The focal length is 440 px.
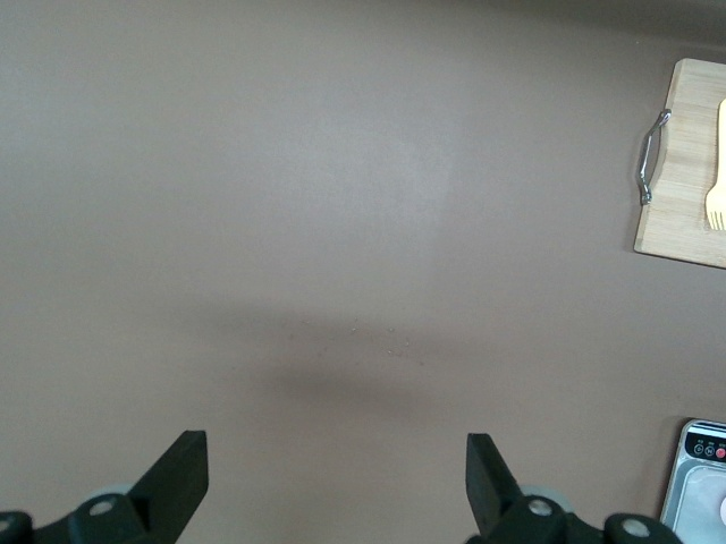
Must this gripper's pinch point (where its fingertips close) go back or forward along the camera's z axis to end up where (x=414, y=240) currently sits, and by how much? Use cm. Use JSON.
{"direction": "forward", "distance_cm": 39.6}

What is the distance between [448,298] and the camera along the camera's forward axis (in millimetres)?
567

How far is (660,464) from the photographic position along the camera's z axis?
1.931 ft

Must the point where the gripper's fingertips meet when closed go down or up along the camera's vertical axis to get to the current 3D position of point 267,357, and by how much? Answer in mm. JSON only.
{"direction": "down", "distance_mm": 43}

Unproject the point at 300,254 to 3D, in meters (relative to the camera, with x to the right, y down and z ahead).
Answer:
(-0.085, -0.029, 0.561)

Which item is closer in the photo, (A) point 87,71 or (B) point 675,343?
(A) point 87,71

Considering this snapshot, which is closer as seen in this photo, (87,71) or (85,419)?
(87,71)

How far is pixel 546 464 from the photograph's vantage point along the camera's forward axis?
1.927 ft

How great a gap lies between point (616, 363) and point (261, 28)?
0.623 metres

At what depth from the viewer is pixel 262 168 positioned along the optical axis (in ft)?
1.809

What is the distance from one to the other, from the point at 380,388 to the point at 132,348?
1.078 ft

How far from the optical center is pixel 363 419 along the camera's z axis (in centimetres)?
58.0

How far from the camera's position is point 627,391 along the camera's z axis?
580 millimetres

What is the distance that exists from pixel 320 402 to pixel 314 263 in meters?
0.184

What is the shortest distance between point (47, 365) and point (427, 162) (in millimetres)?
559

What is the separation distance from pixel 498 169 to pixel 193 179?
15.16 inches

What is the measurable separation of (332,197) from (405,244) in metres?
0.109

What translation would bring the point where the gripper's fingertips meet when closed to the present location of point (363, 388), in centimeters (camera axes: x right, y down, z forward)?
(0.6, 8.4, 41.3)

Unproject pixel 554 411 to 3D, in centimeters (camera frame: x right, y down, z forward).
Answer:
(25.0, 18.0, 58.2)

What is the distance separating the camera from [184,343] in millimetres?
570

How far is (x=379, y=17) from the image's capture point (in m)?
0.536

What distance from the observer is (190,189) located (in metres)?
0.553

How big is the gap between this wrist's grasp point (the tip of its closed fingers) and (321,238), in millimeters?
413

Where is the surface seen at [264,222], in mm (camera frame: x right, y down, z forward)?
(-129, -69, 557)
